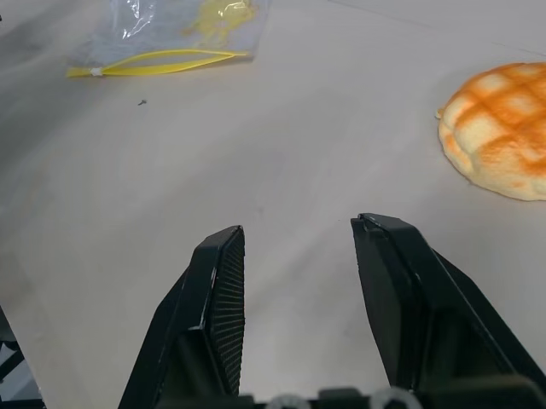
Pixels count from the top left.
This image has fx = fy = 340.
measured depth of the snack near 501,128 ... 18.4 centimetres.
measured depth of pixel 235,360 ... 7.5 centimetres.
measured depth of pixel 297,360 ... 13.8 centimetres.
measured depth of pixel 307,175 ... 22.2 centimetres.
